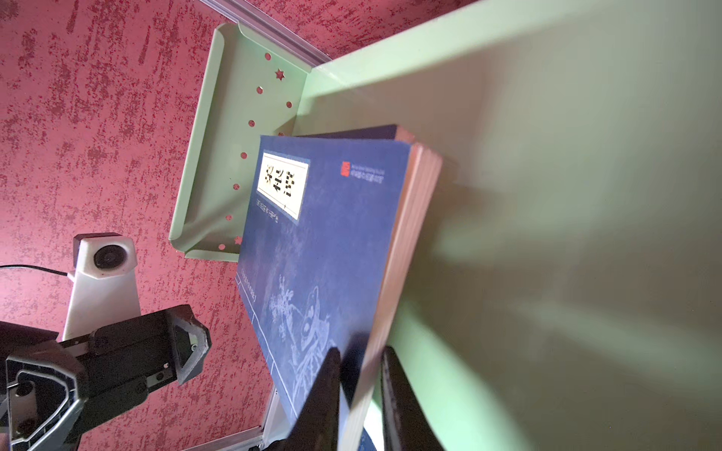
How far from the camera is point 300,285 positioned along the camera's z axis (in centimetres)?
13.9

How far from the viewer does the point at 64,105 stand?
0.416 m

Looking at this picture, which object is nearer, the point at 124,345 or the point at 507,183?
the point at 507,183

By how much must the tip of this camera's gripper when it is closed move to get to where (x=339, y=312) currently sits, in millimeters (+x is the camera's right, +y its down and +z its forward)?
(-6, -15, 9)

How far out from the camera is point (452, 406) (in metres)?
0.103

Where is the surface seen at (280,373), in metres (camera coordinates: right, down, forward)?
(-0.043, 0.082, 0.144)

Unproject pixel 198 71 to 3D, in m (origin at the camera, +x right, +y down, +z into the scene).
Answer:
(-0.317, -0.277, 0.505)

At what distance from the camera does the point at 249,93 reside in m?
0.238

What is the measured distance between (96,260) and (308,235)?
0.211 m

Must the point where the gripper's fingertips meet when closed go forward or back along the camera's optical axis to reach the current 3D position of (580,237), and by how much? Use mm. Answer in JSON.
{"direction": "back", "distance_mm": 18}

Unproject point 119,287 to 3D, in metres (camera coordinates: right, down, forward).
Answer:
(-0.219, 0.059, 0.233)

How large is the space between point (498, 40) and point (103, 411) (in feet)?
1.138

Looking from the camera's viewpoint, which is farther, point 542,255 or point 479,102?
point 479,102

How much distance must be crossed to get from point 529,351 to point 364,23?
513 mm

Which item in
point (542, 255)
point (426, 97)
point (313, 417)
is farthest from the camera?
point (426, 97)

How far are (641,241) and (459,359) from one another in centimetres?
6.9

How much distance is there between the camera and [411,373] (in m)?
0.121

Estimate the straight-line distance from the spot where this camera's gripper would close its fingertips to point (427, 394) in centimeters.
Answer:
4.4

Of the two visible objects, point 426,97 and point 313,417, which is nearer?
point 313,417

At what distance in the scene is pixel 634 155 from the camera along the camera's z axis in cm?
6.8

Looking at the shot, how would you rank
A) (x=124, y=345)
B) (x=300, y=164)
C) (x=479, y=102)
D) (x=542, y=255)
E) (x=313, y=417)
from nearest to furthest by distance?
1. (x=313, y=417)
2. (x=542, y=255)
3. (x=479, y=102)
4. (x=300, y=164)
5. (x=124, y=345)

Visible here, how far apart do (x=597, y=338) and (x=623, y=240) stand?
0.027 m

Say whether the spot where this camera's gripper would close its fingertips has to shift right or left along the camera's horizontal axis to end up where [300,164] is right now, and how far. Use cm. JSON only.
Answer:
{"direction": "left", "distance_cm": 3.4}

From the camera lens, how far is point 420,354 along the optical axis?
118 millimetres

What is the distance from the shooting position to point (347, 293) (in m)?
0.101

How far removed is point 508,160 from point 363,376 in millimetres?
91

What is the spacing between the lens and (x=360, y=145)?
0.104m
